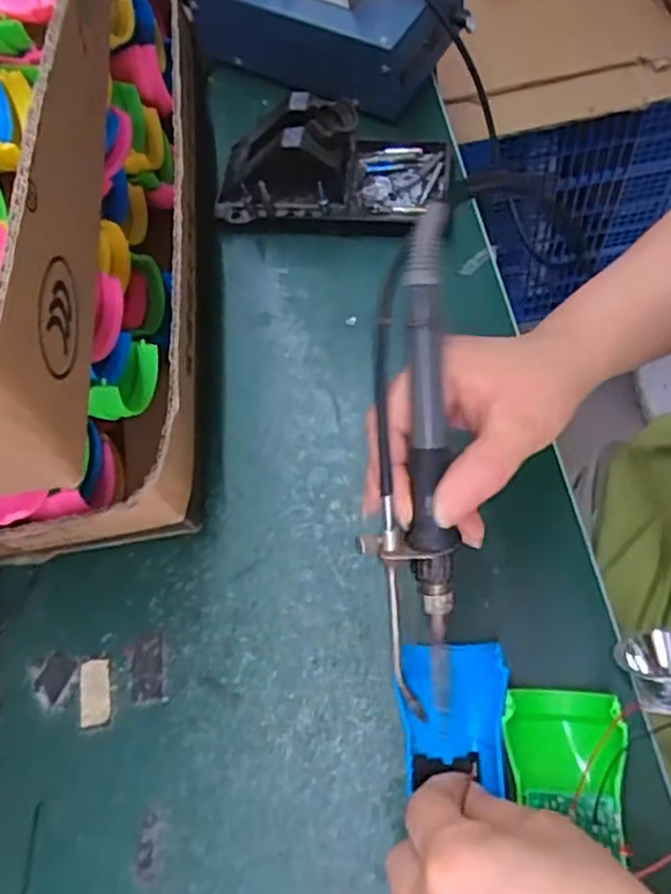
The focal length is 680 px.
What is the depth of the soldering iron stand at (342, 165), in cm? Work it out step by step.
Edge pixels: (227, 159), (451, 162)
Physical span across the view ≈ 14.9 cm
Apparent span = √((451 − 227)² + (162 − 159)²) = 224 px
Depth = focal length × physical span / apparent span = 680 × 14.9 / 224 = 45.2 cm
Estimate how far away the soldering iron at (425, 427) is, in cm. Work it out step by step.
Edge pixels: (422, 211), (422, 716)
Physical span across the view ≈ 19.7 cm
Apparent span = 716 − 211 = 505 px
Depth = focal length × physical span / apparent span = 680 × 19.7 / 505 = 26.5 cm
